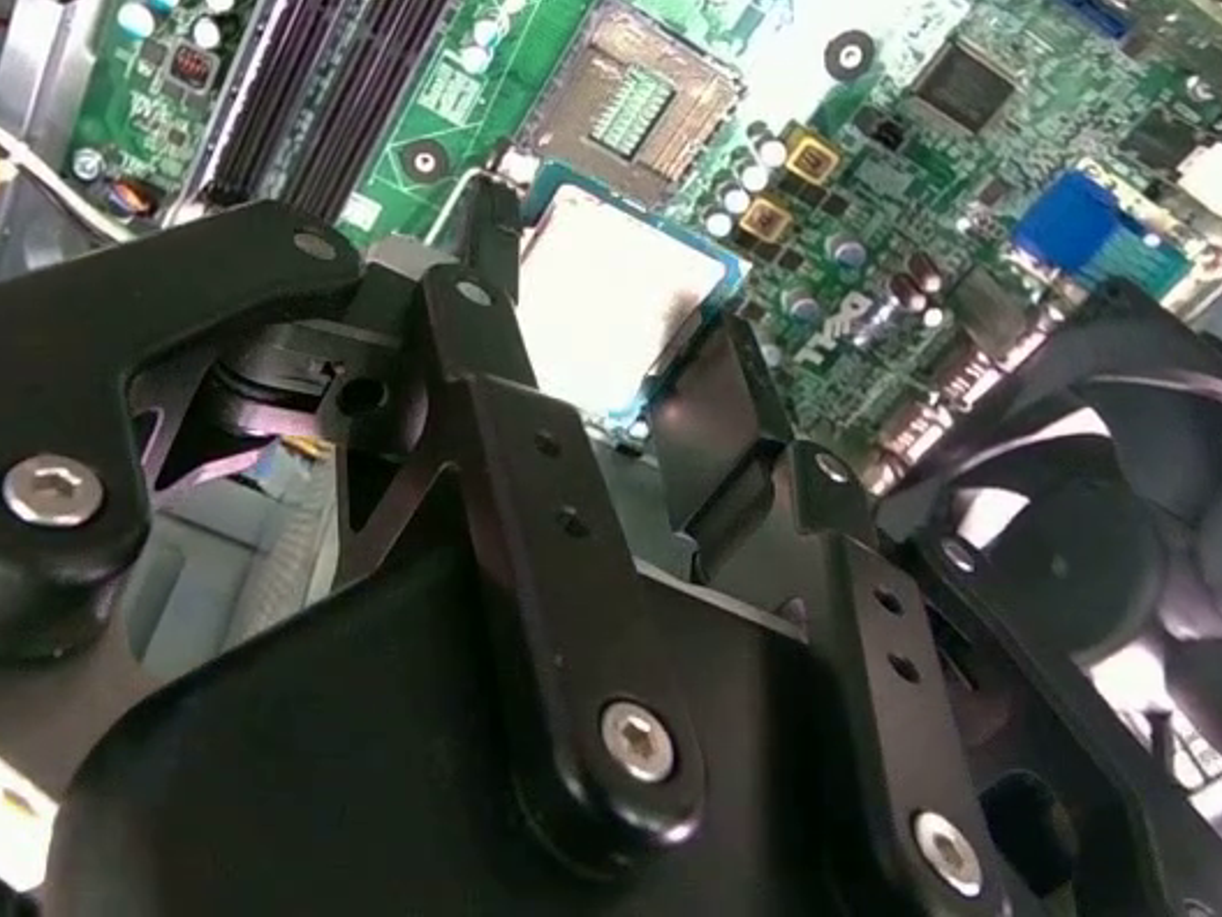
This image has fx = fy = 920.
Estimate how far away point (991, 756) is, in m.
0.10
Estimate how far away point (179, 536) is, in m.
0.30
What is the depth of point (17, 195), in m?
0.24
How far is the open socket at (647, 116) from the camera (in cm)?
22.6
